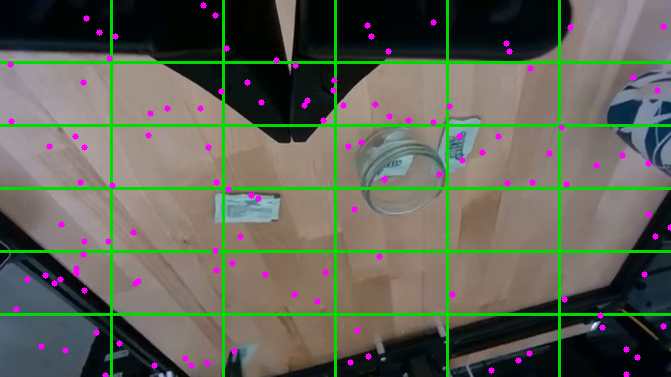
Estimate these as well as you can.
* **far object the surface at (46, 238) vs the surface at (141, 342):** the surface at (141, 342)
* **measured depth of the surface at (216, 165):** 29.8 cm
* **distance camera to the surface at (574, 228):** 45.7 cm
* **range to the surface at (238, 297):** 42.2 cm
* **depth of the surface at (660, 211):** 46.2 cm
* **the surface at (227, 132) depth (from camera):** 28.0 cm
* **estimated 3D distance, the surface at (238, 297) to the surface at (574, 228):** 45.4 cm
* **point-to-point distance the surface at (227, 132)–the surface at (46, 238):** 20.9 cm
